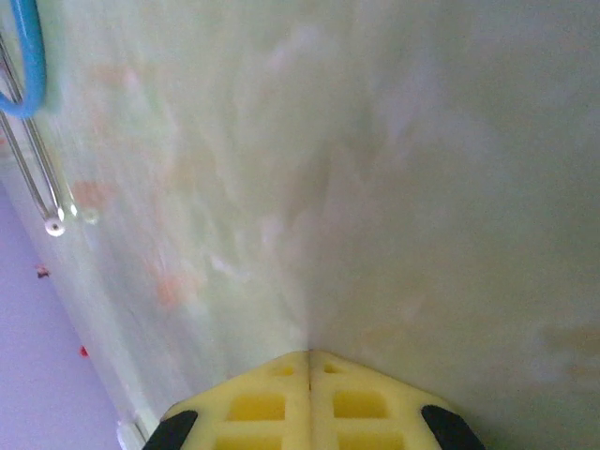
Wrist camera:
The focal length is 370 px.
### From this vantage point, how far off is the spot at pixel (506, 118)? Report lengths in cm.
4.4

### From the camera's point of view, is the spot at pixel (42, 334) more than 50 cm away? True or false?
true

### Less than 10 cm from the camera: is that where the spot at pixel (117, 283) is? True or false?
false

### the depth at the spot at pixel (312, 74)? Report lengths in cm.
6.2

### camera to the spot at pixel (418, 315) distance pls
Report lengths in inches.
2.5

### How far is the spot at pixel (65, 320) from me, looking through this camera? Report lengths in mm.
688

